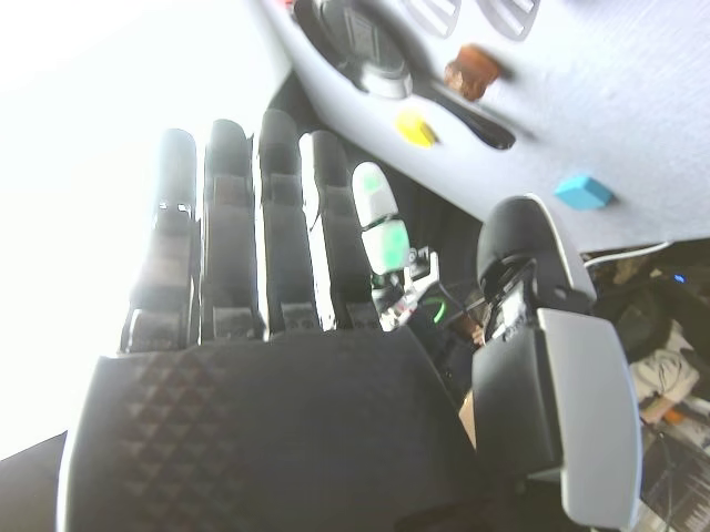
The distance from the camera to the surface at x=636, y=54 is 22.3 centimetres.
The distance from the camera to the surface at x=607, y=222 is 44.8 centimetres.
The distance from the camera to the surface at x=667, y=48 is 20.7 centimetres.
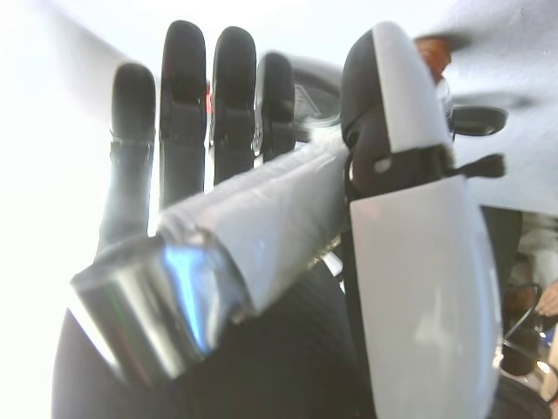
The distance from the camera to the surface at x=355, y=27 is 19.5 centimetres.
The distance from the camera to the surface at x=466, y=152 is 34.2 centimetres.
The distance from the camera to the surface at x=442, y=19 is 16.9 centimetres.
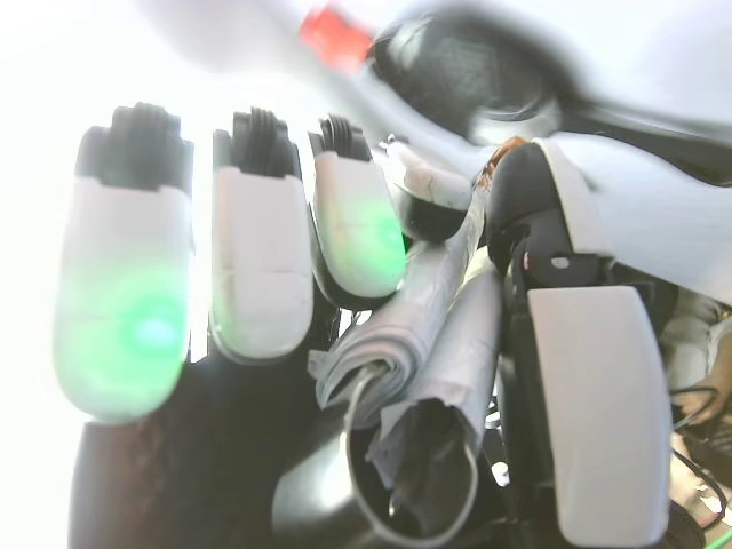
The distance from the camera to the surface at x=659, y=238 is 41.5 centimetres.
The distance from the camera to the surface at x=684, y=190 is 29.7 centimetres.
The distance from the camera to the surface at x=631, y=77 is 20.9 centimetres.
